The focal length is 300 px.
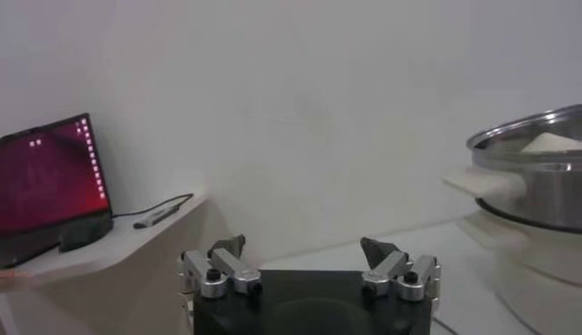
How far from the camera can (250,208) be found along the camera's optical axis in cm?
72.4

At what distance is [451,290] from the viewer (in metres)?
0.457

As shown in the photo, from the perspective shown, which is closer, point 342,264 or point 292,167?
point 342,264

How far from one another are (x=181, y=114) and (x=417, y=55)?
54.1 cm

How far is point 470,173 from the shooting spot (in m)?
0.339

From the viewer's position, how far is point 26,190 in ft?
2.426

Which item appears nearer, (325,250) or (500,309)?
(500,309)

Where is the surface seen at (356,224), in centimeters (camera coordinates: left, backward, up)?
(-14.9, -70.3, -13.0)

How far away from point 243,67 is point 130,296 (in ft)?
2.247

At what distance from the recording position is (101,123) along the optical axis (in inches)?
28.70

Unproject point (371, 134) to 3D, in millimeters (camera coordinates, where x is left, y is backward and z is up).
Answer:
(-175, -663, 76)

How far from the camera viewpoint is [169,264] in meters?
0.782

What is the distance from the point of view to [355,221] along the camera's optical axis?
70.3 centimetres

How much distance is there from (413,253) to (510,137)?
28.1 cm

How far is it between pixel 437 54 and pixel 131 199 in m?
0.793

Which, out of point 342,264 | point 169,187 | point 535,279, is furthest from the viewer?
point 169,187

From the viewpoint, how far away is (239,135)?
695mm

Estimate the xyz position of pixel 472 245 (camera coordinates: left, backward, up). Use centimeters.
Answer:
(-33.9, -55.9, -14.4)

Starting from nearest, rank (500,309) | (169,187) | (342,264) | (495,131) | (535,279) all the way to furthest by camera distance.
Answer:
(535,279) → (500,309) → (495,131) → (342,264) → (169,187)

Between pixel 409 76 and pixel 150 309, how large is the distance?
887 mm

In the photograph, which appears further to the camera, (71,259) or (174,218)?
(174,218)

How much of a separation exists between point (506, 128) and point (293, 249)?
0.501 meters

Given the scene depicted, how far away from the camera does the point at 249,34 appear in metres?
0.652
